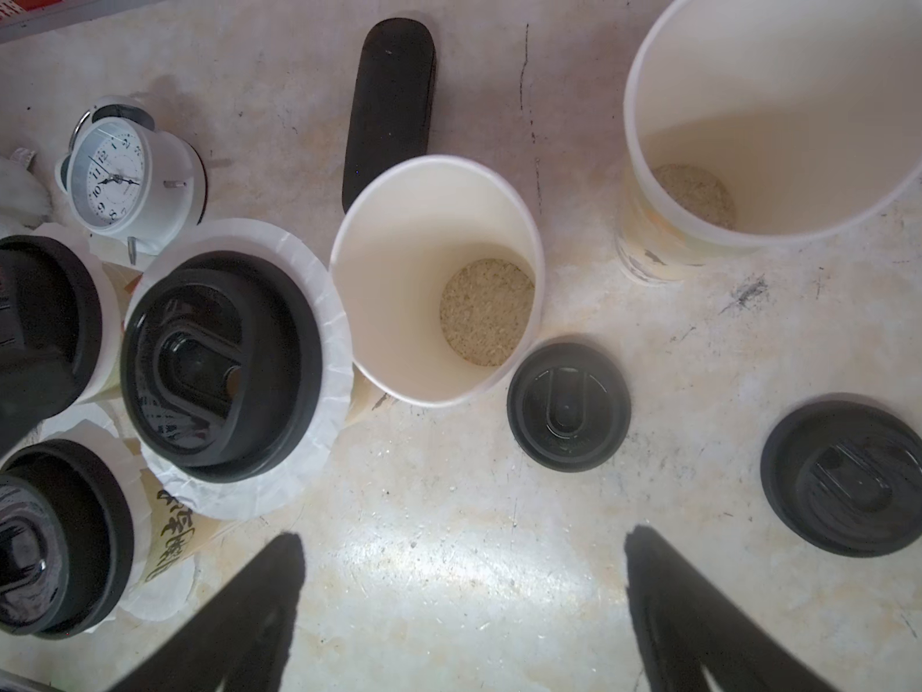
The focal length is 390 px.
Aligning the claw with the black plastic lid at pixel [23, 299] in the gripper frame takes 21.0 cm to the left and 2.2 cm up.
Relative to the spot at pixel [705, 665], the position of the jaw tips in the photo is higher.
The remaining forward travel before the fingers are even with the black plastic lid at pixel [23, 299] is 11.1 cm.
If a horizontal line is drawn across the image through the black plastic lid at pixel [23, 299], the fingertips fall below it.
